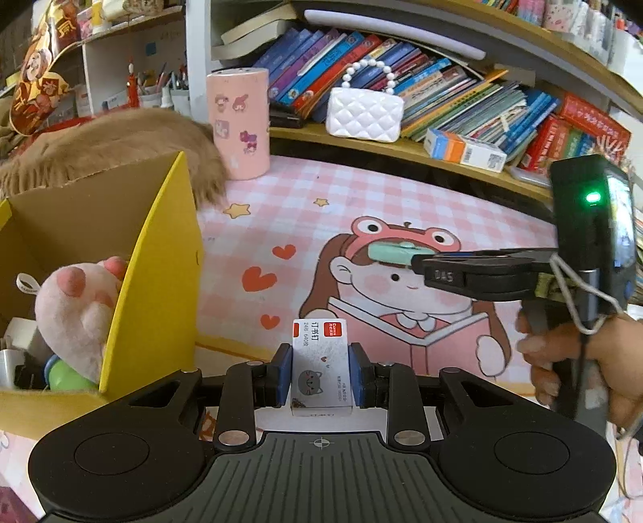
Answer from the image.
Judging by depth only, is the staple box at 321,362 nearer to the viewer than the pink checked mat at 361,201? Yes.
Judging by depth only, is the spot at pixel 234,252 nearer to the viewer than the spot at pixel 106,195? No.
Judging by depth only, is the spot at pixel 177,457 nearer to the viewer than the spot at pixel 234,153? Yes.
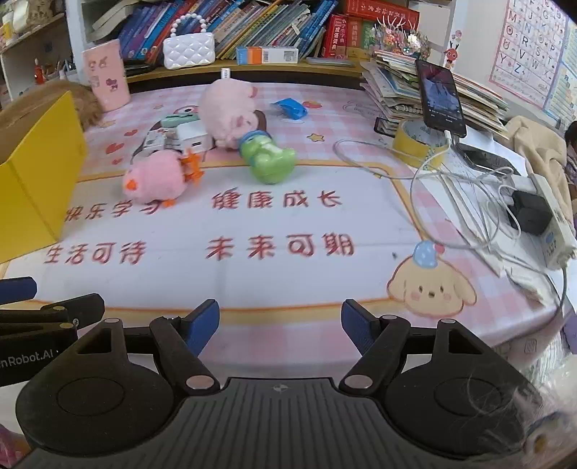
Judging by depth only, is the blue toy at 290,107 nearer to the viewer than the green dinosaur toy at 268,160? No.
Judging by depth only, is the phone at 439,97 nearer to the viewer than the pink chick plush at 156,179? No.
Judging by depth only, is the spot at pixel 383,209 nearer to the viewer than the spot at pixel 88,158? Yes.
